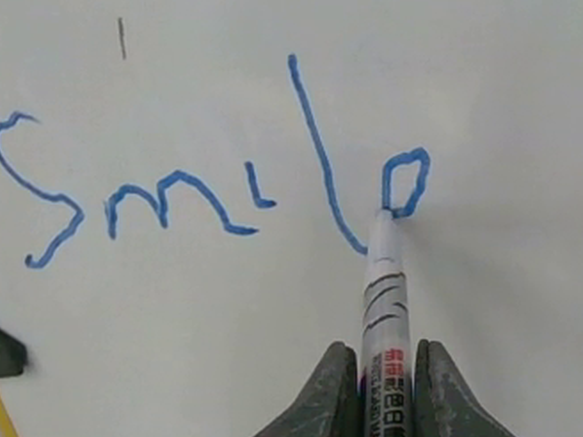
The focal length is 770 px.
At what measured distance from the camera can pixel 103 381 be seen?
0.948ft

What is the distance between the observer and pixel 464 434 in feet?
0.302

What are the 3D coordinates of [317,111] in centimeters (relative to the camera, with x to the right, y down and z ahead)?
(0.7, -2.7, 20.0)

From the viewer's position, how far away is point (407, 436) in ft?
0.347

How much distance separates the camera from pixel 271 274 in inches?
9.17

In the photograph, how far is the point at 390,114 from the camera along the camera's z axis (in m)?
0.192

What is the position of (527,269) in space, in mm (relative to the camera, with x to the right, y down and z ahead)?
(62, 13, 196)

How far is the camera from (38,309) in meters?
0.283

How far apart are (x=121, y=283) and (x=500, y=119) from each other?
138 millimetres

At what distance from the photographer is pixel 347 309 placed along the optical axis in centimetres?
22.8

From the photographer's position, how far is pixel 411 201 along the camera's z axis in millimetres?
201

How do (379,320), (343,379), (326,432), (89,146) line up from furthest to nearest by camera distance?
(89,146) > (379,320) > (343,379) > (326,432)

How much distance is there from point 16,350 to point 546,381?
18.9cm

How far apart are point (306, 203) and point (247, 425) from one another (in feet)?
0.308

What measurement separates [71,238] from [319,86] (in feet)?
0.348

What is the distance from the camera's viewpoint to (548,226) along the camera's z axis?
188mm

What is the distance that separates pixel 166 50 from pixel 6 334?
5.45 inches

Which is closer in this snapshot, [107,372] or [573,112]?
[573,112]

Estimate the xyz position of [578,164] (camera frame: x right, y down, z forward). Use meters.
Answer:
(0.069, -0.013, 0.177)

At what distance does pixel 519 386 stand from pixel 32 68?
0.165m

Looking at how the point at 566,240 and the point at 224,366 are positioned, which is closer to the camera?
the point at 566,240

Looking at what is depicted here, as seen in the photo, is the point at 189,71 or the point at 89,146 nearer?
the point at 189,71

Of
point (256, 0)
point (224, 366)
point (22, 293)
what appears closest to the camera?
point (256, 0)
